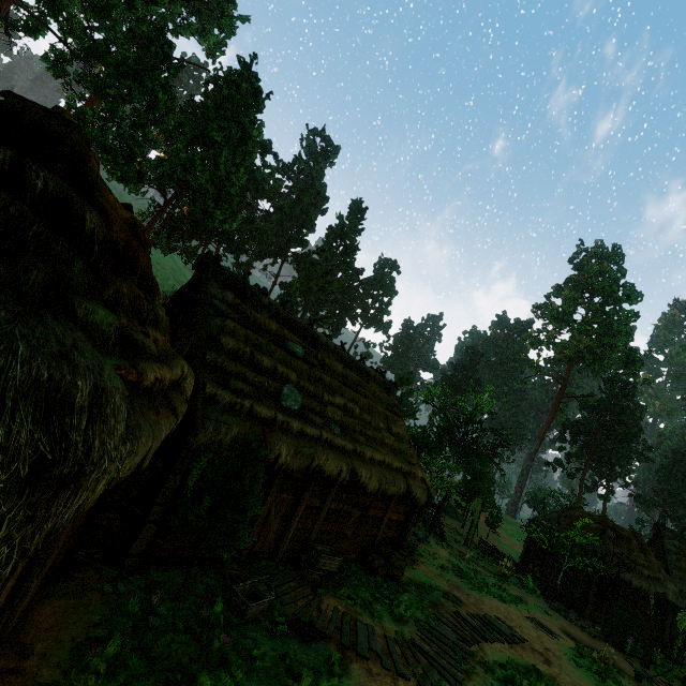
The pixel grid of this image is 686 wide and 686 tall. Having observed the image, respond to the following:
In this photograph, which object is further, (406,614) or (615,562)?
(615,562)

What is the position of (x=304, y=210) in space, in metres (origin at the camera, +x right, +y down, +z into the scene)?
(-5.55, -19.32, 50.06)

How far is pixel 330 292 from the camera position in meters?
53.2

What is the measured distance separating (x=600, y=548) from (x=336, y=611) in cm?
2253

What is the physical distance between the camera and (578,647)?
1468 cm

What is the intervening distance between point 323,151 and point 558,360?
5518 cm

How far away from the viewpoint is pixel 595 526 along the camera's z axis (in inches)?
961

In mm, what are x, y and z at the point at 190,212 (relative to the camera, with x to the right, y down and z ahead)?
(-16644, -14191, 37375)

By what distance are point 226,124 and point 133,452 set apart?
37.4m

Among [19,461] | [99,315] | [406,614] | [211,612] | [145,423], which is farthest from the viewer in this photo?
[406,614]

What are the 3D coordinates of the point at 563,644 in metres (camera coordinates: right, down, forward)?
(9.55, 13.09, 14.88)

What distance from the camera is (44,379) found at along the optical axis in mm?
2215

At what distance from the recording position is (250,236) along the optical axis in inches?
1774

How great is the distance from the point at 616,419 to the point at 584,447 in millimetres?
7046

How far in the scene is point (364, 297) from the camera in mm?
64250

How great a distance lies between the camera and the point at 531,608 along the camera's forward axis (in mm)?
18234

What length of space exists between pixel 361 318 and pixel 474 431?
3184 centimetres

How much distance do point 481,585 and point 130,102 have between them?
133 feet

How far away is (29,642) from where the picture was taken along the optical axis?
5.08 meters

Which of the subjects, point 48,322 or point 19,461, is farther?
point 48,322

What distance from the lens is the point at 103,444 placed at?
2615mm

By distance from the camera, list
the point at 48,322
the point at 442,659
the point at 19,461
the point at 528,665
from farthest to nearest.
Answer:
the point at 528,665
the point at 442,659
the point at 48,322
the point at 19,461

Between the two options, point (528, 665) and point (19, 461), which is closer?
point (19, 461)
